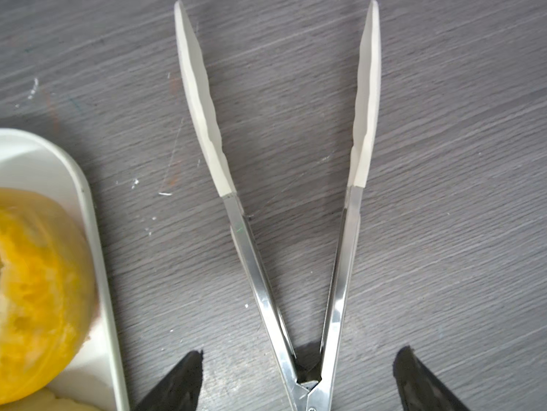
Measured from the fingertips, the tray @ <10, 158> is 186 mm away.
